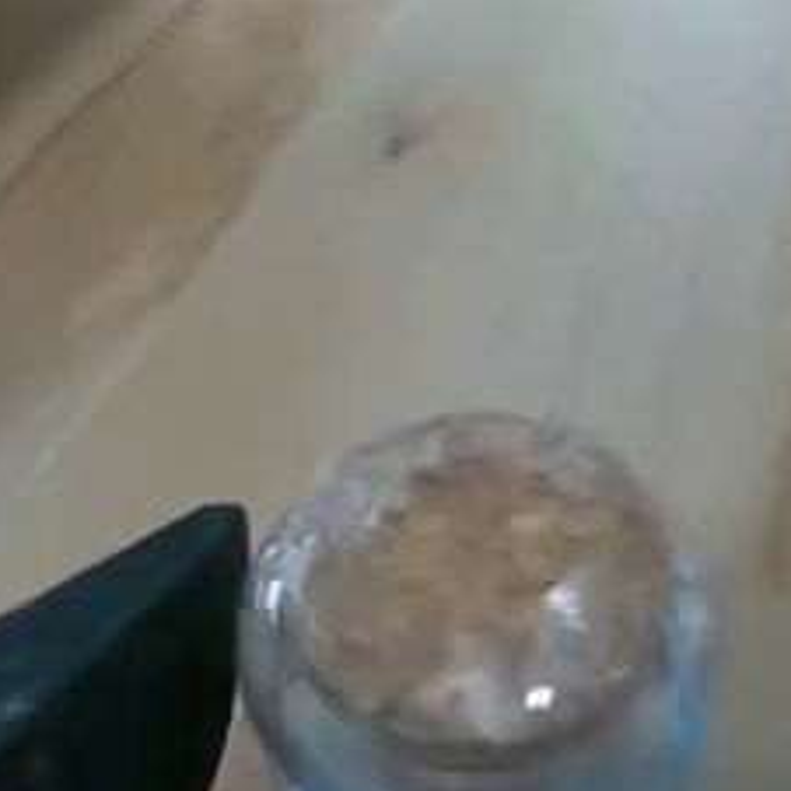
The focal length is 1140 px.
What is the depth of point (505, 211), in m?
0.200
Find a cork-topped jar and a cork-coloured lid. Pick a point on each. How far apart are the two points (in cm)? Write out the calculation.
Cork-topped jar: pixel (477, 628), depth ≈ 9.0 cm
Cork-coloured lid: pixel (470, 551), depth ≈ 9.4 cm
Difference across the image ≈ 0.5 cm
Depth difference = 9.4 - 9.0 = 0.4 cm
Straight-line distance = √(difference across the image² + depth difference²) = √(0.5² + 0.4²) = 0.6 cm
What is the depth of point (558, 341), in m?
0.179
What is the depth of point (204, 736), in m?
0.091
